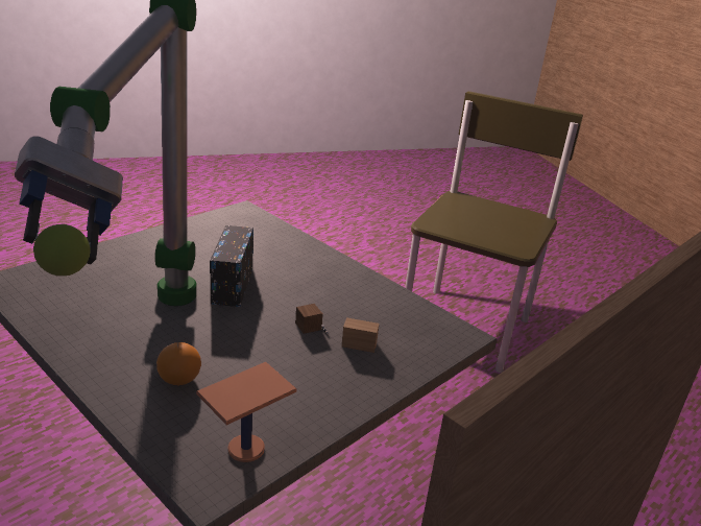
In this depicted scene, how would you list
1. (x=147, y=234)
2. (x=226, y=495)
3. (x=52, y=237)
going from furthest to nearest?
1. (x=147, y=234)
2. (x=226, y=495)
3. (x=52, y=237)

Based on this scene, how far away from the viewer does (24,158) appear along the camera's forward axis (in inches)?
34.65

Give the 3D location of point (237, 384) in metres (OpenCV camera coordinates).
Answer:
(-0.170, 0.183, 1.016)

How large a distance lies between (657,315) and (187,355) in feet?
2.451

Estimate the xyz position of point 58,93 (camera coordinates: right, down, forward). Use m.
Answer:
(-0.432, -0.251, 1.001)

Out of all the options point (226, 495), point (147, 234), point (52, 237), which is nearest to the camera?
point (52, 237)

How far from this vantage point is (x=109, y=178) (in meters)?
0.950

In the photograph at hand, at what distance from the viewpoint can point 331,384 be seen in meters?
1.224

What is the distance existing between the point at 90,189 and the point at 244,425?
1.354 feet

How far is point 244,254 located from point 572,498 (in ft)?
2.698

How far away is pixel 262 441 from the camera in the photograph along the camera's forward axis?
1.073m

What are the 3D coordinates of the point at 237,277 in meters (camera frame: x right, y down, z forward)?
(-0.232, 0.029, 1.384)

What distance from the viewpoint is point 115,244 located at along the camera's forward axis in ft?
5.271

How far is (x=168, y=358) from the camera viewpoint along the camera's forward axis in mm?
1150

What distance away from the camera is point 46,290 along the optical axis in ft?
4.627

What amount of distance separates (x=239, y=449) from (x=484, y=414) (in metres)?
0.640

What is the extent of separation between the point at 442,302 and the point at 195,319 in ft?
5.211

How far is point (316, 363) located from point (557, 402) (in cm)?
70.0

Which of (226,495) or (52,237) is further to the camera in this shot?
(226,495)

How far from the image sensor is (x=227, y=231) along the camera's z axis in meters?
1.488

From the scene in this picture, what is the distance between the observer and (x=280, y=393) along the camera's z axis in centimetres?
100.5
